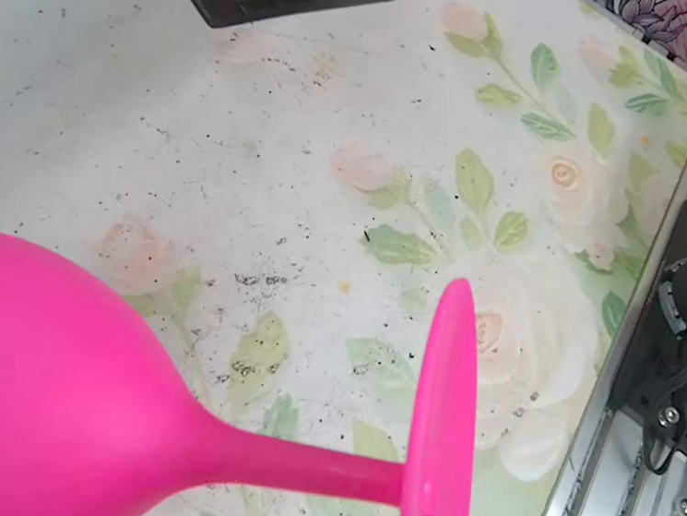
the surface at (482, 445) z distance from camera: 0.378 meters.
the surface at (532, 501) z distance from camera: 0.370 meters.
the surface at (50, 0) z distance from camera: 0.463 meters.
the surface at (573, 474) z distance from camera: 0.382 meters.
